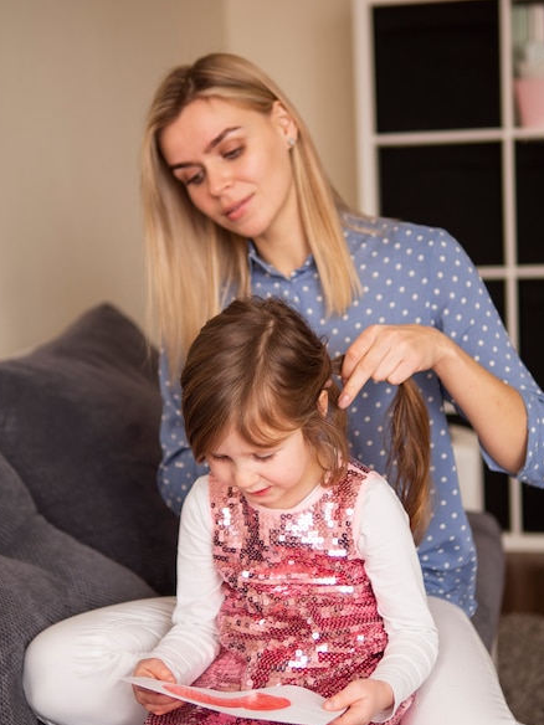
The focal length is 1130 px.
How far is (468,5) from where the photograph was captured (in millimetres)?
3433

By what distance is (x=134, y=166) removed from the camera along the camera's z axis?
3.18m

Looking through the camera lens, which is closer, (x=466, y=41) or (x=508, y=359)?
(x=508, y=359)

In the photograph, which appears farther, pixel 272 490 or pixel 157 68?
pixel 157 68

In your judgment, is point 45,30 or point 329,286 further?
point 45,30

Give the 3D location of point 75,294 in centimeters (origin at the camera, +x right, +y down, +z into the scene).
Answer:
(-48, -17, 276)

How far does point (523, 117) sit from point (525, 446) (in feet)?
7.06

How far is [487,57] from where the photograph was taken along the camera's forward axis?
344 centimetres

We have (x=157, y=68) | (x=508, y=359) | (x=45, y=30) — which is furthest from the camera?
(x=157, y=68)

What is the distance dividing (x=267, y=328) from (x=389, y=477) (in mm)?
385

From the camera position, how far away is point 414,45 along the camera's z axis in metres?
3.47

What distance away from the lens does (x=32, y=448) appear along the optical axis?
6.11ft

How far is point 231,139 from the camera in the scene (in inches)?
67.2

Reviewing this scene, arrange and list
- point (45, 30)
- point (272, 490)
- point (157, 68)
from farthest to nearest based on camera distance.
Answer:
point (157, 68)
point (45, 30)
point (272, 490)

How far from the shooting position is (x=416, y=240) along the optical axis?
176cm

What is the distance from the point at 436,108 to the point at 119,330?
1532 mm

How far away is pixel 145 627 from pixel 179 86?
83cm

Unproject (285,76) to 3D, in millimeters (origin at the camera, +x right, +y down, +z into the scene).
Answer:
(46, -1014, 3984)

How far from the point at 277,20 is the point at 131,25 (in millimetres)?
984

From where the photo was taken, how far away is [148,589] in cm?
177

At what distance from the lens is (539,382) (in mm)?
3547

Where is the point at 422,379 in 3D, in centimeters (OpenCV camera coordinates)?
(23, 3, 174)

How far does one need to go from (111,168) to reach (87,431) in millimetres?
1201
